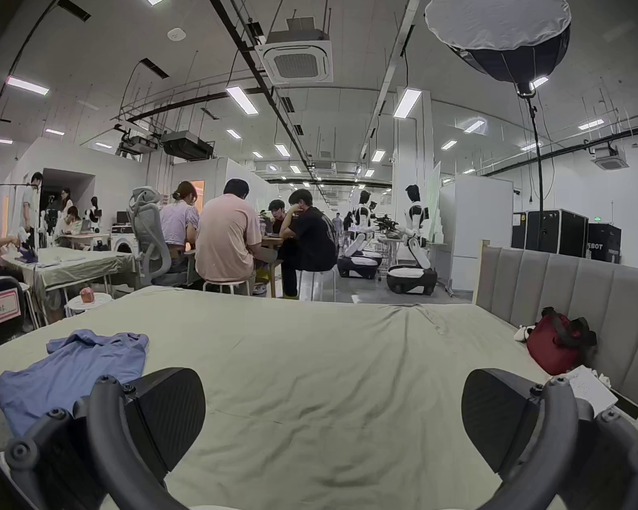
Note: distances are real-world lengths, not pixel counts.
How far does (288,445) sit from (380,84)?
23.181ft

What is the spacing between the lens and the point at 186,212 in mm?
1794

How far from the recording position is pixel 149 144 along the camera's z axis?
5.36 meters

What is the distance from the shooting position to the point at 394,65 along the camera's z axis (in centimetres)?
332.8

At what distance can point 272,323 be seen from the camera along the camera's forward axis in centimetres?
87.9

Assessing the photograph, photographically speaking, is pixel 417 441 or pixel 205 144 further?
pixel 205 144

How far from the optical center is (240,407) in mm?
410

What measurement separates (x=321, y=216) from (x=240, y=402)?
1830mm

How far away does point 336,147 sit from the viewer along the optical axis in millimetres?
7945

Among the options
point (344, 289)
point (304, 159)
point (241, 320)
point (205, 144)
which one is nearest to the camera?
point (241, 320)

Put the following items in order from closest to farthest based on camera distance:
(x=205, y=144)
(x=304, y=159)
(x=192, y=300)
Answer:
(x=192, y=300) < (x=205, y=144) < (x=304, y=159)

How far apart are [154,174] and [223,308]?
7.55 meters

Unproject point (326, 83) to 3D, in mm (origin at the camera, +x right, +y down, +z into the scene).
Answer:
(137, -4817, 5300)

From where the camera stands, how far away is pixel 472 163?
6397 mm

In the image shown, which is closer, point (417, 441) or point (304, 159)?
point (417, 441)

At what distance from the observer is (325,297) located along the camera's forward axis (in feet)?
8.88

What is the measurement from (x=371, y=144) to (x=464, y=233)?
5.44m

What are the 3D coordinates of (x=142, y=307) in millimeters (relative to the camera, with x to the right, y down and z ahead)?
(-845, 244, 875)

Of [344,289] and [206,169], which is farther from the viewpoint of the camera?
[206,169]

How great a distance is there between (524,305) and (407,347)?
58.3 centimetres

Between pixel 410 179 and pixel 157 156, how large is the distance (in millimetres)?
7798

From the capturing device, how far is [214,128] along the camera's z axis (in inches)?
262.74

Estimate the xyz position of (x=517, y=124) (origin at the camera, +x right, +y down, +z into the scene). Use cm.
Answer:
(651.4, -443.7, 491.1)
